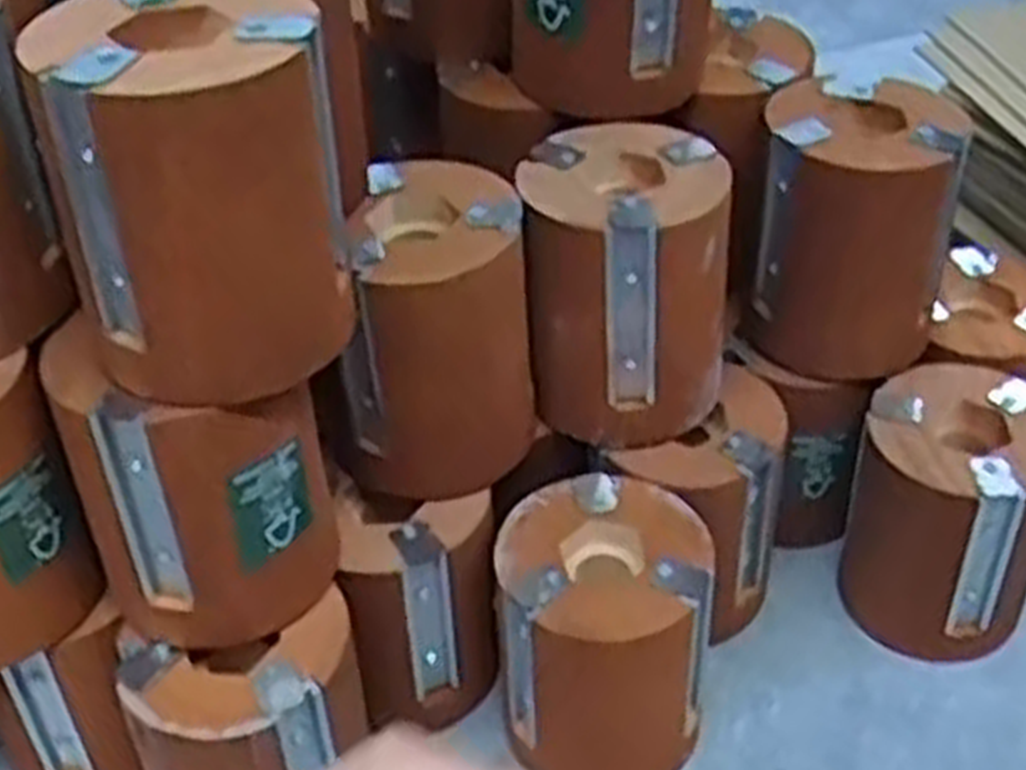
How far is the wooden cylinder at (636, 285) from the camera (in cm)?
50.2
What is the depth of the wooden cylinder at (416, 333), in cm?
48.0
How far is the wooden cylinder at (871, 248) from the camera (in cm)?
52.6
